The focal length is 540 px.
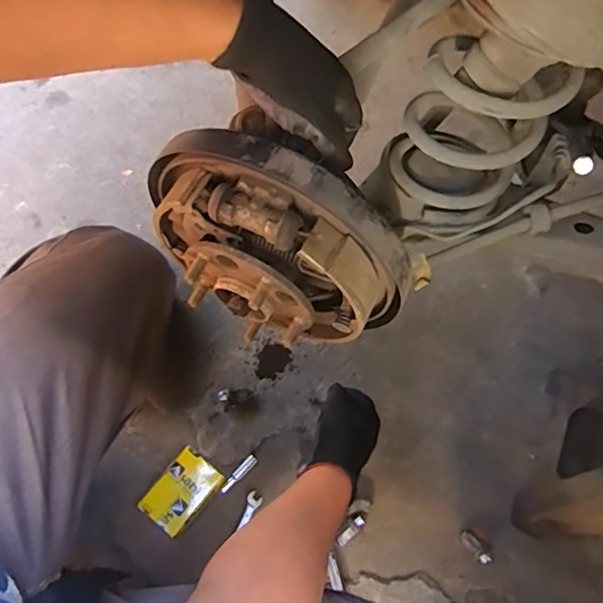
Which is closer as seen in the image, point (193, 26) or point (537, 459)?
point (193, 26)

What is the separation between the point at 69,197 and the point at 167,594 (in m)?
0.748

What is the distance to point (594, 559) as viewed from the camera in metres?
0.784

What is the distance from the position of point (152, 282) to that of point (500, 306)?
60.5cm

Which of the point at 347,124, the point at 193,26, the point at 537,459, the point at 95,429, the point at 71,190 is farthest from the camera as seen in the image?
the point at 71,190

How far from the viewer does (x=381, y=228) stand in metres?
0.439

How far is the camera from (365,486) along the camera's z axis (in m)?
0.796

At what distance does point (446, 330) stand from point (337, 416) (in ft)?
1.179

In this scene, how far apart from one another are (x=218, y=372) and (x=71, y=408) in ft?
1.211

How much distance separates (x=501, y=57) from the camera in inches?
17.19

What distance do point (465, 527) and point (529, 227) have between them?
46.9 centimetres

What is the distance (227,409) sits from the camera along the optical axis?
2.726 feet

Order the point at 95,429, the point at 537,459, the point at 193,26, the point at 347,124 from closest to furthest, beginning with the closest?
the point at 193,26 < the point at 347,124 < the point at 95,429 < the point at 537,459

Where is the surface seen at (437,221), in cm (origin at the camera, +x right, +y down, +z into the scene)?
(14.5, -8.5, 57.5)

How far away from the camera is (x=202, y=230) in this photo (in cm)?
49.3

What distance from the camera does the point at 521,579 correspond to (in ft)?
2.522

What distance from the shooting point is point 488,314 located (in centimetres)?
91.3

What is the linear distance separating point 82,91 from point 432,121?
72.9cm

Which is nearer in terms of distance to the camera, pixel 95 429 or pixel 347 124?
pixel 347 124

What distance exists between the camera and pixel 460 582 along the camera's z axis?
75.5cm

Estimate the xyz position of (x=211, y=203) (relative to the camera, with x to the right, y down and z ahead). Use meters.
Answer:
(-0.075, -0.082, 0.451)

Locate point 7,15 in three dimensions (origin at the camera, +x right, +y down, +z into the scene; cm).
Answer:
(-15.5, -15.1, 28.6)

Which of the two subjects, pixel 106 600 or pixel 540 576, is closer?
pixel 106 600
